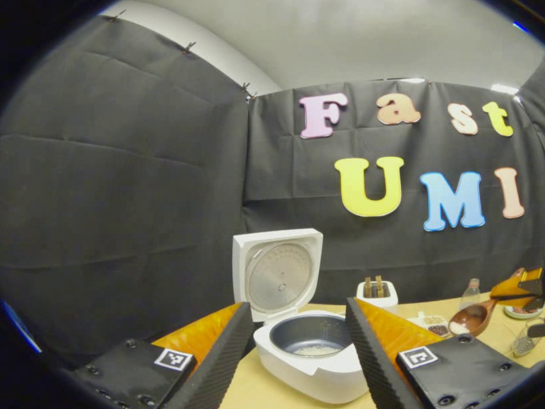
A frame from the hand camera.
Guess how far the open rice cooker located at (312, 361) is from the lens. Answer in a sentence. Answer: It's 33.3 cm away.
In the actual world, the open rice cooker located at (312, 361) is how far from pixel (225, 206)? Tell me briefly. Answer: About 92.9 cm.
Of pixel (225, 206) and pixel (444, 334), which sits deeper in the scene? Tell me briefly. Answer: Pixel (225, 206), by depth.
